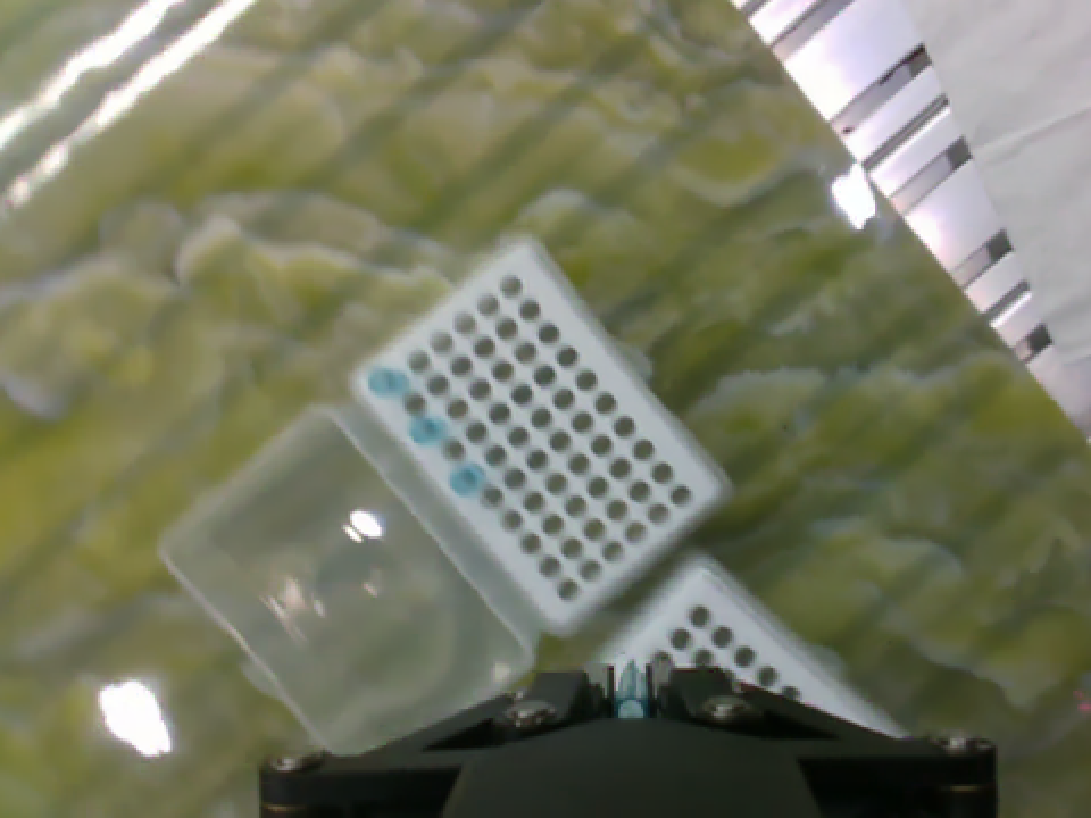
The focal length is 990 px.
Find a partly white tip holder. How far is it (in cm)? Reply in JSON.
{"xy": [437, 523], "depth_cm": 36.1}
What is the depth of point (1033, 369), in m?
0.402
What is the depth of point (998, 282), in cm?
39.9
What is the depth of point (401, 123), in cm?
38.7
